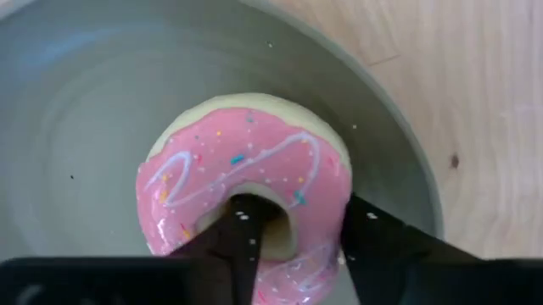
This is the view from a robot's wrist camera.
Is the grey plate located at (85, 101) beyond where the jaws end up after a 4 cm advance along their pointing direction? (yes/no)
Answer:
no
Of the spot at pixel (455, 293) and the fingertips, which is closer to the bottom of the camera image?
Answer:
the spot at pixel (455, 293)
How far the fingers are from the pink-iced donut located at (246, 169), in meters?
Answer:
0.034 m
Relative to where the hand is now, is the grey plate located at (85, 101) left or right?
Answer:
left
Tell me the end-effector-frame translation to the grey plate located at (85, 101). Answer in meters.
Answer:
left 0.088 m, up 0.036 m, forward 0.017 m
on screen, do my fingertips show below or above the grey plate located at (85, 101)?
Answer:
below
